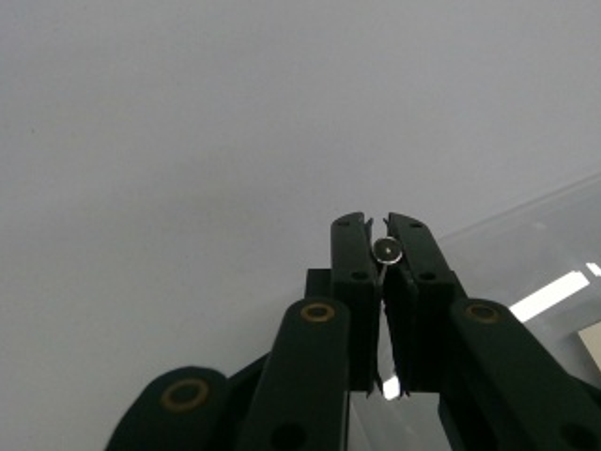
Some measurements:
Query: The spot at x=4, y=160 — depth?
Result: ~154 mm
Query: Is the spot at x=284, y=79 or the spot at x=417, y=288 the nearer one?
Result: the spot at x=417, y=288
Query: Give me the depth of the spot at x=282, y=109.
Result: ~163 mm
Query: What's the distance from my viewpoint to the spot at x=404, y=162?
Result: ~158 mm
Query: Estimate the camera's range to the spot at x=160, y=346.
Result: ~138 mm
